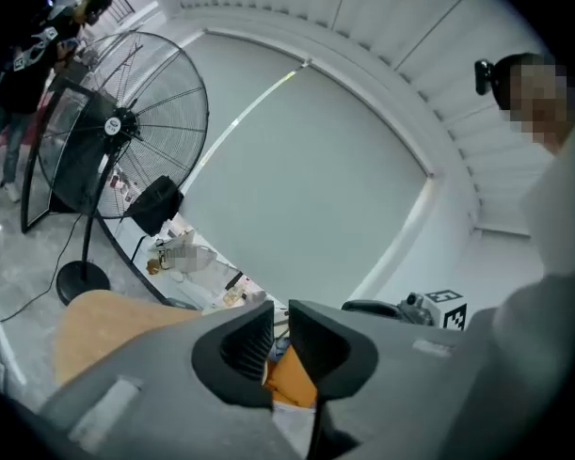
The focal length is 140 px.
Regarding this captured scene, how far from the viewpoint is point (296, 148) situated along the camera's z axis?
1047mm

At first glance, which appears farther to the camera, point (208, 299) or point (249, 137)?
point (249, 137)

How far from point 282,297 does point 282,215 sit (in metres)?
0.692

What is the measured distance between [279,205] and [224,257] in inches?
24.66

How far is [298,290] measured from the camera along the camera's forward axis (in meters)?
1.139

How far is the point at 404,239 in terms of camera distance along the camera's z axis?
1046 mm

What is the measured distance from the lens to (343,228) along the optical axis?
1.103m

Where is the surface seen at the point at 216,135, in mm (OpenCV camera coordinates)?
(-616, -828, 1033)

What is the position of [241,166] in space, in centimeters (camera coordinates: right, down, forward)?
(-37.2, -52.0, 106.0)

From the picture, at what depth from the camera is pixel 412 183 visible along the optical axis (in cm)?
108.5

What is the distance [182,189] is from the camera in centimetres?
108.5

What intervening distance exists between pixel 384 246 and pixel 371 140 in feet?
3.166

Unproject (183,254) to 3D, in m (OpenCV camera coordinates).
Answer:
(-0.806, 0.189, 0.941)

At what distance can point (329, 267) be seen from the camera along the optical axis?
3.701 ft

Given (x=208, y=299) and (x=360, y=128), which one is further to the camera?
(x=360, y=128)

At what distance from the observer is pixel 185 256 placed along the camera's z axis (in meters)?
0.947

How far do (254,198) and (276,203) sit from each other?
17.7 centimetres

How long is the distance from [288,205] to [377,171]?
2.766ft

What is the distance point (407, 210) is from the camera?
43.59 inches

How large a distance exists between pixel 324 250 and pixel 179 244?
44.66 inches
